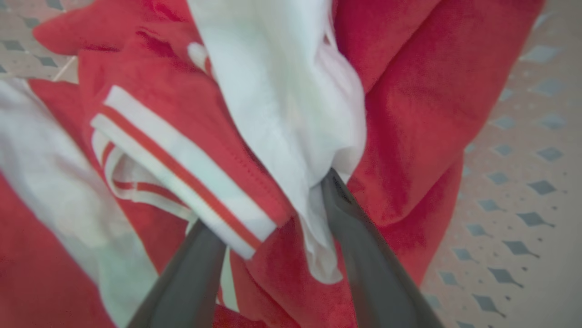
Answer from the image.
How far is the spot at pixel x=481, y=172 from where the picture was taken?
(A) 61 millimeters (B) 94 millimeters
(B) 94 millimeters
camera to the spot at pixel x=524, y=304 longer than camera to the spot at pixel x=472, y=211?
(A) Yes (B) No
(B) No
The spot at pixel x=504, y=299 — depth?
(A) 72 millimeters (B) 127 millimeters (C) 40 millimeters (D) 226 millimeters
(A) 72 millimeters
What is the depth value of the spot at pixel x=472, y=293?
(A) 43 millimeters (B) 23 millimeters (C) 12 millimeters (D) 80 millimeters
(D) 80 millimeters
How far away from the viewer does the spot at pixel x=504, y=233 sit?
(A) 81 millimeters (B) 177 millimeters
(A) 81 millimeters
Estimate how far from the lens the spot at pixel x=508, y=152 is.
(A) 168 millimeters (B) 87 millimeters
(B) 87 millimeters
